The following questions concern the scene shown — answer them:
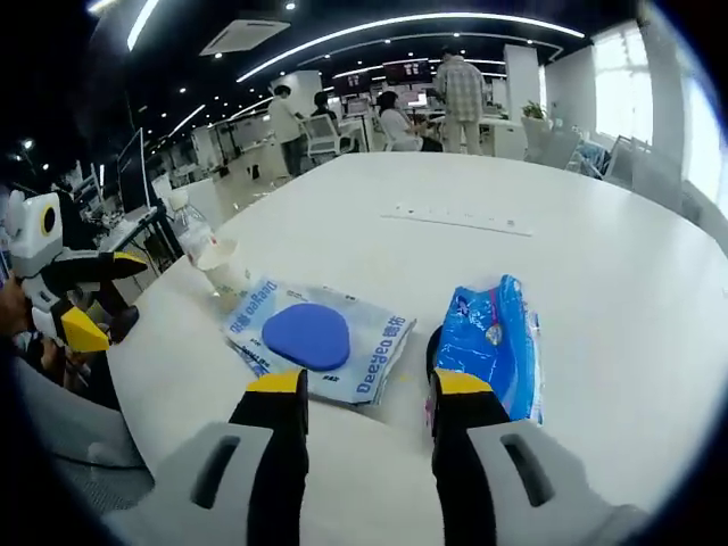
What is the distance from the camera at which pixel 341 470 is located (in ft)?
0.463

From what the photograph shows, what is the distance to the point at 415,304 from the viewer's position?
10.83 inches

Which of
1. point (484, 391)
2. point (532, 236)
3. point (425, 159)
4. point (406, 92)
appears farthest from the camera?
point (406, 92)

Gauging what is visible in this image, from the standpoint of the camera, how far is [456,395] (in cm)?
8.0

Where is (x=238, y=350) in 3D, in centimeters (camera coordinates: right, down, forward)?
(-15.8, 9.9, 25.1)

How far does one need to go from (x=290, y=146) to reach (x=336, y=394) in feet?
12.397

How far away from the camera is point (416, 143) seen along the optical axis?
2.256 metres

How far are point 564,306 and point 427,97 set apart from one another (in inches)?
127.40

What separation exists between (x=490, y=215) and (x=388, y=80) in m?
3.145

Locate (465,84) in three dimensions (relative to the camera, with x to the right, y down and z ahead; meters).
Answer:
(0.982, -1.860, 1.736)

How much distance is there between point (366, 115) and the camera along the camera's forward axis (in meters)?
3.068

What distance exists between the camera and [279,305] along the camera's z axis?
0.956 feet

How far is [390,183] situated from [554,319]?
51.8 centimetres

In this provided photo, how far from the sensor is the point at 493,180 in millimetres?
574

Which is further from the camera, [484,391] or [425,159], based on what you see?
[425,159]

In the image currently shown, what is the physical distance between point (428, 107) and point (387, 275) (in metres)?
3.190

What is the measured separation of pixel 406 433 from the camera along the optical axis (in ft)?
0.529

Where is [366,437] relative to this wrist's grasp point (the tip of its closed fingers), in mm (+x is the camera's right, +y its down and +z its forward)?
(-12, 83, 36)

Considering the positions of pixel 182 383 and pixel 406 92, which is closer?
pixel 182 383

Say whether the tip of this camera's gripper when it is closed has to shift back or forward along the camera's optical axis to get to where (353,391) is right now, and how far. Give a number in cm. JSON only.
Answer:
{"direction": "forward", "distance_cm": 6.3}

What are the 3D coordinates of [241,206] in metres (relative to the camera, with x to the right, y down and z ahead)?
(-1.887, -0.944, 3.157)

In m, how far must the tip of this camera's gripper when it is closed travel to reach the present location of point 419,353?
0.107

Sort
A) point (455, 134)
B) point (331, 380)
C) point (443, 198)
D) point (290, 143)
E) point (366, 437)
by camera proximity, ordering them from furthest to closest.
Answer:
point (290, 143) > point (455, 134) > point (443, 198) > point (331, 380) > point (366, 437)

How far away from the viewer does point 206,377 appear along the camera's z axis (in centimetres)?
22.0

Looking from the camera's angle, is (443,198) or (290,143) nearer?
(443,198)

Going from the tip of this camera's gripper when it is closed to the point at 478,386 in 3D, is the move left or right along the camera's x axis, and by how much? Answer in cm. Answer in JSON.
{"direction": "right", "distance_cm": 3.5}
